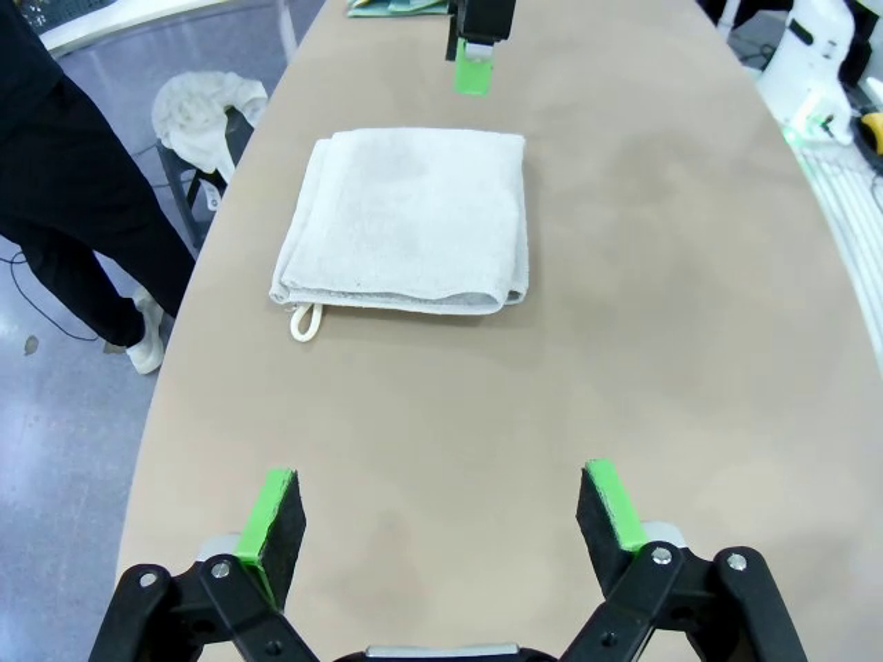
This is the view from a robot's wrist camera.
the towel width: 189 mm
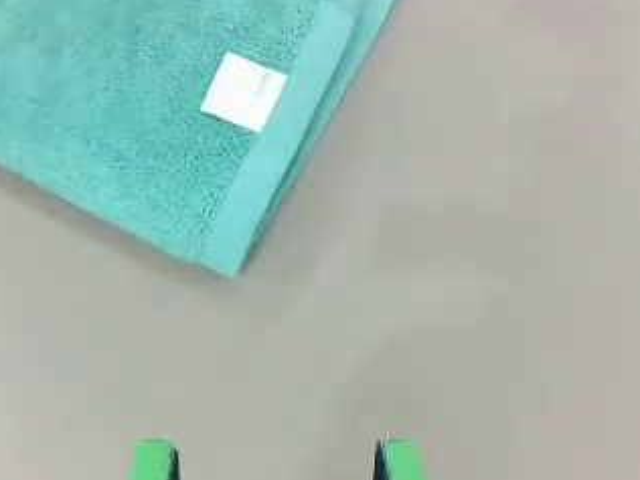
the small label width: 32 mm
